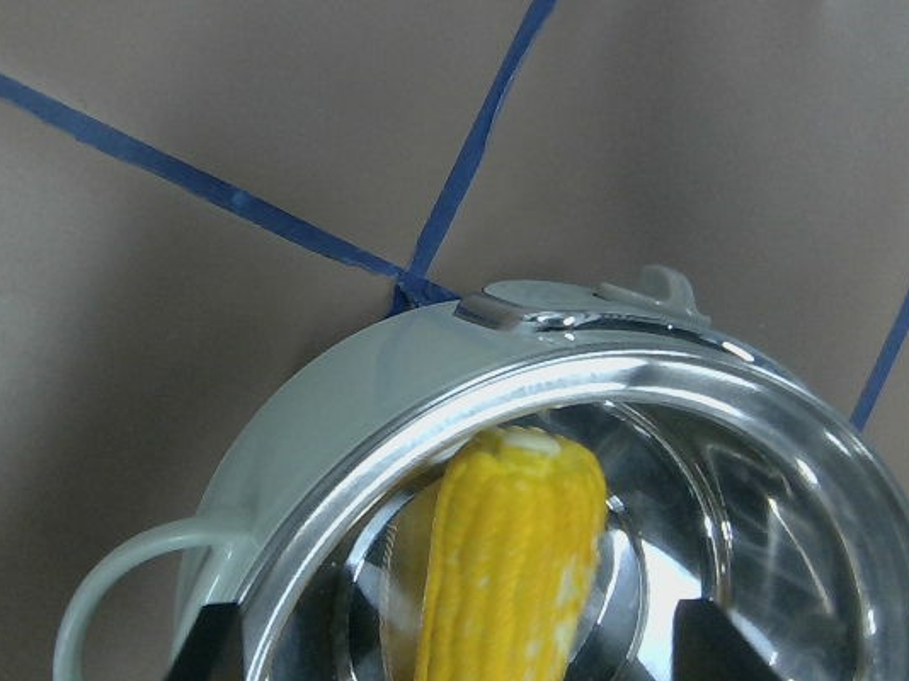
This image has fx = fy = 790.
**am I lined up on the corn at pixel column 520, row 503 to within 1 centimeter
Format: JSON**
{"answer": false}

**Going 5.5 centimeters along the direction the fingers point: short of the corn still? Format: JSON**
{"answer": true}

